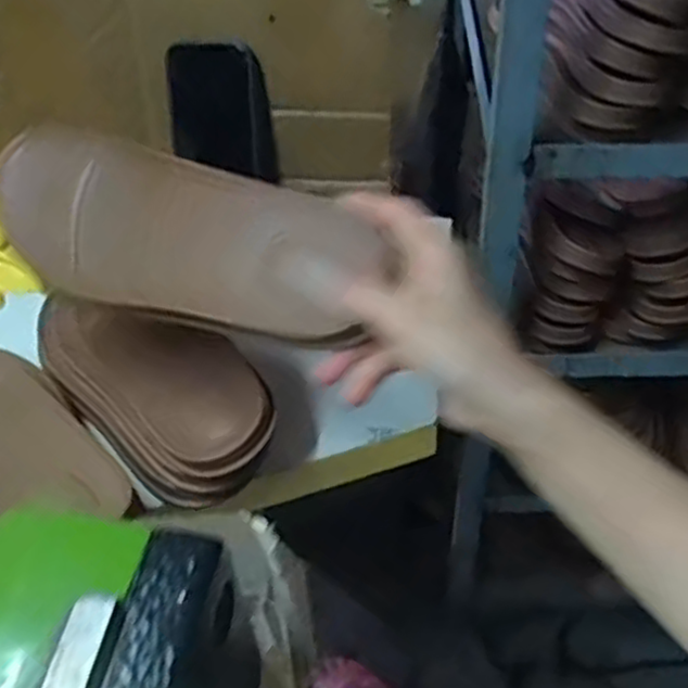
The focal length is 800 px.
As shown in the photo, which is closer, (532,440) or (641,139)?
(532,440)

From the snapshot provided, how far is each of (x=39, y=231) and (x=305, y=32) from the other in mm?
330

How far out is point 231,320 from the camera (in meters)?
0.43

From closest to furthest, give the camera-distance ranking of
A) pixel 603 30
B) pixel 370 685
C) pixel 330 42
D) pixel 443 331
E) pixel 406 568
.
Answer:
pixel 443 331 < pixel 603 30 < pixel 330 42 < pixel 370 685 < pixel 406 568

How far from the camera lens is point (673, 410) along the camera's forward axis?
0.89 m

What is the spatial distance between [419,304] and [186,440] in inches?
8.42

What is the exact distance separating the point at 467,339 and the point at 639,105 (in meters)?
0.37

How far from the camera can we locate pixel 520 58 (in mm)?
595

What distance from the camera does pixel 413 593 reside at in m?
1.32

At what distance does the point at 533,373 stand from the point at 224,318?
167 millimetres

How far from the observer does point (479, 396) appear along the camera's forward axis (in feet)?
1.21

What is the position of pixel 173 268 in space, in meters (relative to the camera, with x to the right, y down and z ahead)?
(-0.095, -0.042, 0.453)

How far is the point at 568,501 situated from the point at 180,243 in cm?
25.0

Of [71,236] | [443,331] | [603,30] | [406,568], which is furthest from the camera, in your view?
[406,568]

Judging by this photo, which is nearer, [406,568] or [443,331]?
[443,331]

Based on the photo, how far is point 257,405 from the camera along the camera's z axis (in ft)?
1.72

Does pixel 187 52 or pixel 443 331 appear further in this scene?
pixel 187 52

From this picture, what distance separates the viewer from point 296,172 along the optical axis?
77.4cm

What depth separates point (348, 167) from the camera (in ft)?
2.51

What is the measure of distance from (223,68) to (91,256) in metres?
0.31

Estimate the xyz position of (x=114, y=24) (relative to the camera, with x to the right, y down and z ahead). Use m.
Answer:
(-0.205, -0.287, 0.737)

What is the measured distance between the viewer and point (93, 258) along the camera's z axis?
47.7 centimetres

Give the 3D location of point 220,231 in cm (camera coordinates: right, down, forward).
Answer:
(-6.7, -6.1, 44.3)
